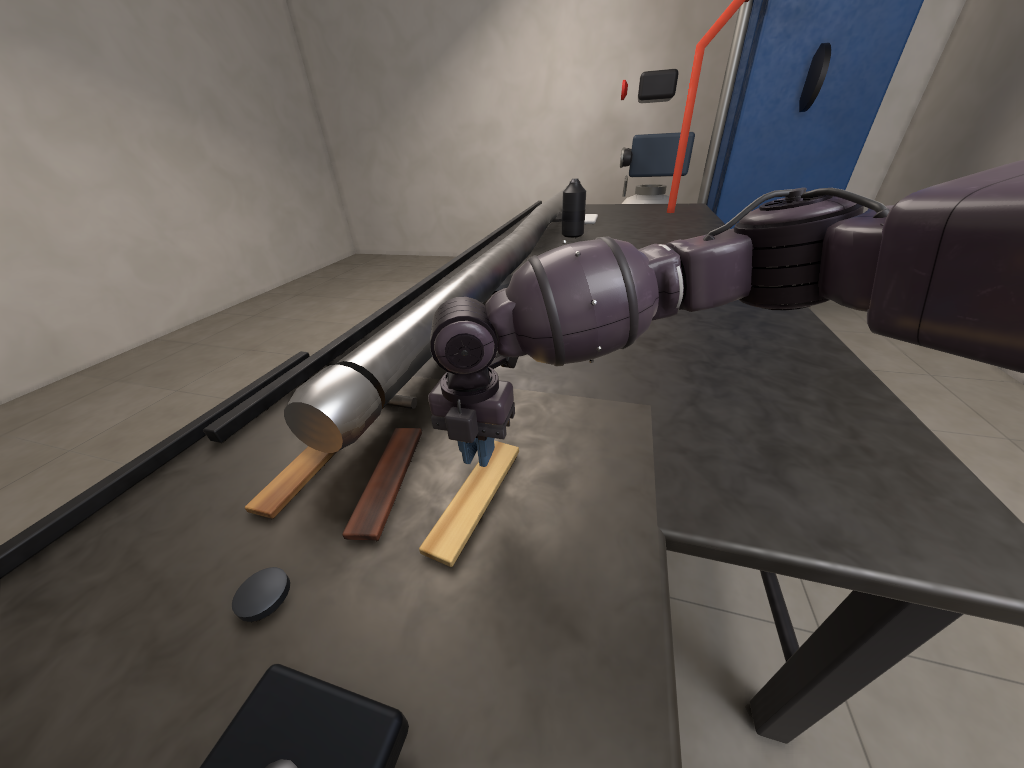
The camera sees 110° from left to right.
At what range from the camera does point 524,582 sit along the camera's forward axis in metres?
0.438

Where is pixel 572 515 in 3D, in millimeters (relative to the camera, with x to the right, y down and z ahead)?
(86, 186, 512)

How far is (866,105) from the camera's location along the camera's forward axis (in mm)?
2164

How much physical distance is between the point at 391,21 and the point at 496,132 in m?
1.398

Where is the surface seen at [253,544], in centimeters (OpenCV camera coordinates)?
(-35.4, 22.0, 49.7)

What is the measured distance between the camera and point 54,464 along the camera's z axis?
1789mm

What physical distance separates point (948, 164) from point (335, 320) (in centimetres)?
480.6

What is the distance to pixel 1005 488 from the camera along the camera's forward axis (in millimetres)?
1427

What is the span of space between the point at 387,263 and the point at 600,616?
488.0 cm

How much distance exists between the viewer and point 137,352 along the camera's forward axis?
2795 mm

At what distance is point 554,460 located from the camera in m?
0.601

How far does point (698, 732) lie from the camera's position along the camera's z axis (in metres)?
0.888

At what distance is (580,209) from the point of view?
1.854m

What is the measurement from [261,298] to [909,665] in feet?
15.871

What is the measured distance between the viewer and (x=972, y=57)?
8.242ft

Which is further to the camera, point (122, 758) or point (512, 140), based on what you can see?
point (512, 140)

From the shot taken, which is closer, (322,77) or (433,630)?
(433,630)

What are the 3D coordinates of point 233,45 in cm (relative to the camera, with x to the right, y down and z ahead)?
(-253.7, -308.4, 330.2)

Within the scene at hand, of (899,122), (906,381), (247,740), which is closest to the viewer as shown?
(247,740)

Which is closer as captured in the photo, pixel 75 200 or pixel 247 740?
pixel 247 740

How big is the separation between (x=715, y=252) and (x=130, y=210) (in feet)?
13.414

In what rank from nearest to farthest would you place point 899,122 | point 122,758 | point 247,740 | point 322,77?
point 247,740
point 122,758
point 899,122
point 322,77

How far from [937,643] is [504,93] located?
4685mm
